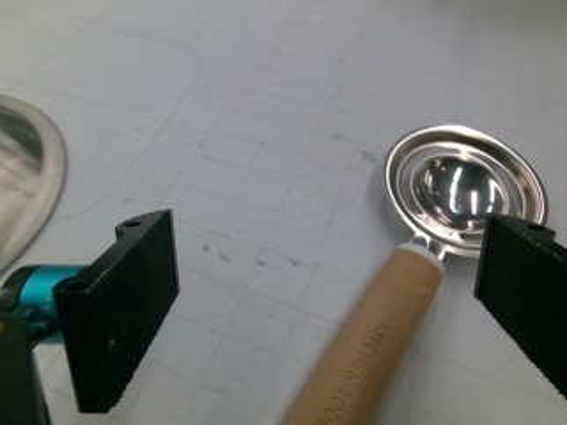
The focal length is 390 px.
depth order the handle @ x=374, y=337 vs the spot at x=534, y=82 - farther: the spot at x=534, y=82
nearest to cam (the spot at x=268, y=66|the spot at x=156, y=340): the spot at x=156, y=340
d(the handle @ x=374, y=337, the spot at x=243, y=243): 3 inches
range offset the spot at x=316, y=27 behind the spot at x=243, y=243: 4 inches
